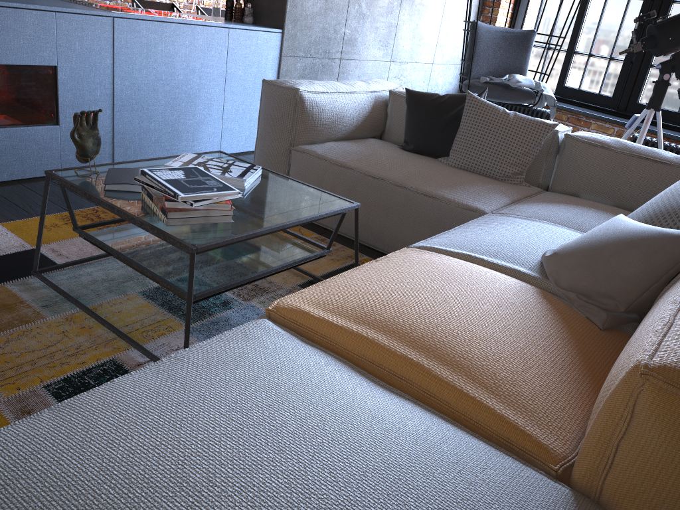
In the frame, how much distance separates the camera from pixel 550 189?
301 cm

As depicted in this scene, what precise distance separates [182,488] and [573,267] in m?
1.26

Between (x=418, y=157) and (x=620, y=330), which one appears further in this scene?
(x=418, y=157)

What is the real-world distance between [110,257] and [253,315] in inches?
27.0

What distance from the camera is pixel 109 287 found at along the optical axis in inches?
83.2

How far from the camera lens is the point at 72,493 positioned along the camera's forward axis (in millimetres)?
815

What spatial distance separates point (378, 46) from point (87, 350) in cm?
393

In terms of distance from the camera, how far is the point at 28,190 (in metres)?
2.89

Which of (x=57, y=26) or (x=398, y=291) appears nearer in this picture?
(x=398, y=291)

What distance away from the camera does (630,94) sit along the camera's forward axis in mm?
5217

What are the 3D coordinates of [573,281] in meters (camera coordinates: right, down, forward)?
(0.66, 0.07, 1.66)

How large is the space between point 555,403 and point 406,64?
4.62 m

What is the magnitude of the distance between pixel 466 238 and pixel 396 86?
191 cm

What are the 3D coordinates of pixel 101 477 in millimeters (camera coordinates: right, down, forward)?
(-341, 313, 844)

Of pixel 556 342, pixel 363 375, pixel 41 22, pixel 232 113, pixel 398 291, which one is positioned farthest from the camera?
pixel 232 113

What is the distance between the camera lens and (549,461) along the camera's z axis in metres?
1.08

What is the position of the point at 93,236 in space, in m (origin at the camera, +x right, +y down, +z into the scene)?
(-0.85, -0.08, 2.04)

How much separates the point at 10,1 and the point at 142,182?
162cm

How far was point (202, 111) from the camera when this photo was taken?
3724 mm

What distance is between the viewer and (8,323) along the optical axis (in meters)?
1.81

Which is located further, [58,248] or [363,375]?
[58,248]

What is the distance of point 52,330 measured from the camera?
182cm

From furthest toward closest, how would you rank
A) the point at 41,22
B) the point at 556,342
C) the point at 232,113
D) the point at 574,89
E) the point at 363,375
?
1. the point at 574,89
2. the point at 232,113
3. the point at 41,22
4. the point at 556,342
5. the point at 363,375
